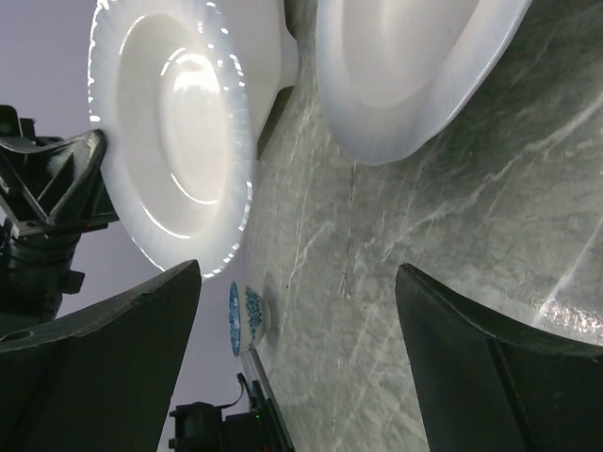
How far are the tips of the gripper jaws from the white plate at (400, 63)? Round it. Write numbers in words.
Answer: Sixteen centimetres.
